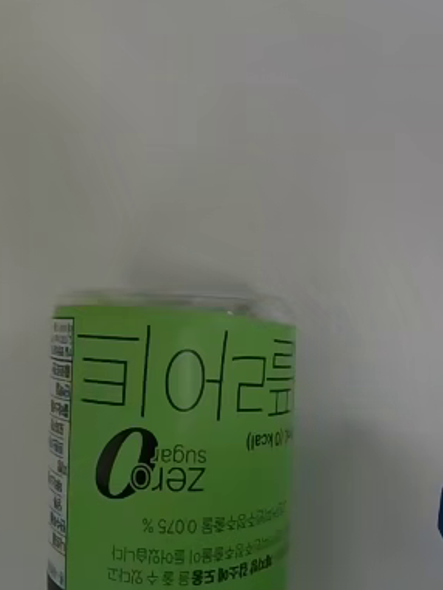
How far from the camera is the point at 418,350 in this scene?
184mm

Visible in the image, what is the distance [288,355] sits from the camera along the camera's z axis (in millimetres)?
150

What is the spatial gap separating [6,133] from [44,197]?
2.5 cm

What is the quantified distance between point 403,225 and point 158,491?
110 mm

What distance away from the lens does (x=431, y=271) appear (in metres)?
0.185

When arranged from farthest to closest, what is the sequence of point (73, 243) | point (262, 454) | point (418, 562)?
point (73, 243) → point (418, 562) → point (262, 454)

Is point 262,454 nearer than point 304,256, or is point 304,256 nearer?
point 262,454

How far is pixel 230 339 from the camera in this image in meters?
0.135

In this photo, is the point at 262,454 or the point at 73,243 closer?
the point at 262,454

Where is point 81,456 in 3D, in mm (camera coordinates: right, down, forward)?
(-32, 37, 136)

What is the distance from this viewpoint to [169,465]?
0.431 ft

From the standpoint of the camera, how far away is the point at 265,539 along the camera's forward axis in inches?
5.58

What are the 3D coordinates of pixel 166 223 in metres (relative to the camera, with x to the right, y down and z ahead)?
(-0.018, -0.023, 0.197)

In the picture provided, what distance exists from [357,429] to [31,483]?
107 millimetres

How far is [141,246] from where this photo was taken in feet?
0.648

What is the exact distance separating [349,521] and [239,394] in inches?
2.98

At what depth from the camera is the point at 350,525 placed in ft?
0.602

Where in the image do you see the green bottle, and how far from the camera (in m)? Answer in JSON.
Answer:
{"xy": [169, 564], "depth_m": 0.131}
